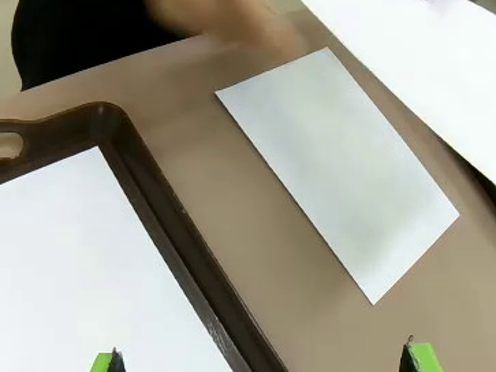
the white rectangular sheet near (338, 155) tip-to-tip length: 29 cm
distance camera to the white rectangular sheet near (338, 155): 59 cm
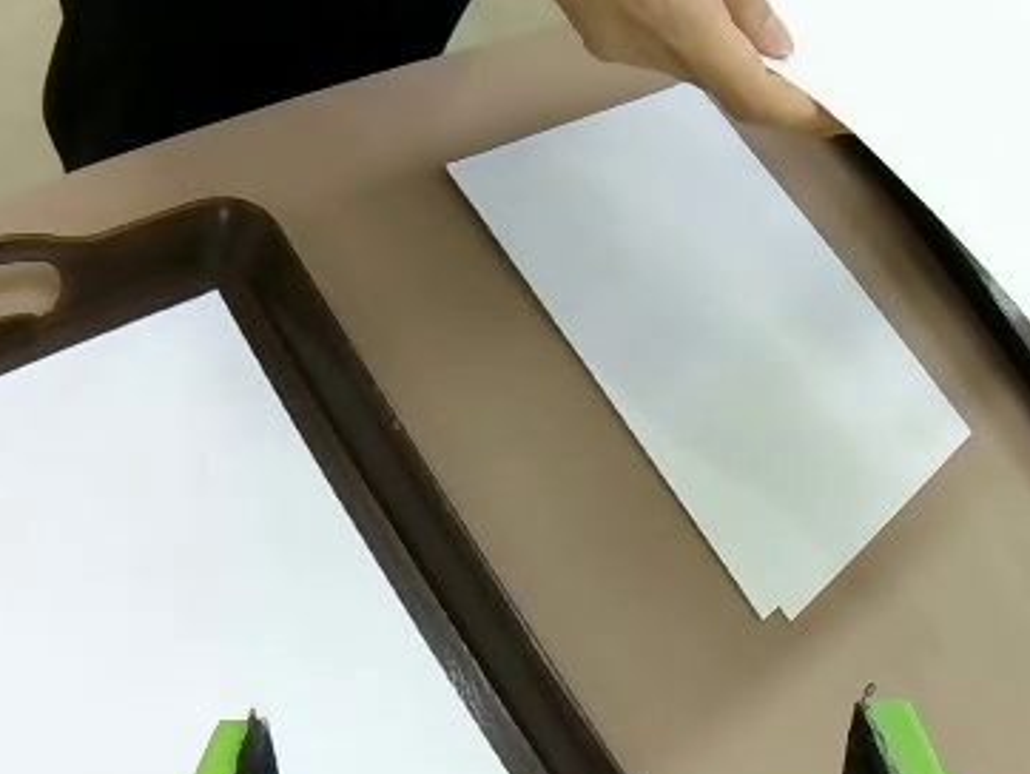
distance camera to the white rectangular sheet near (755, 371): 58 cm
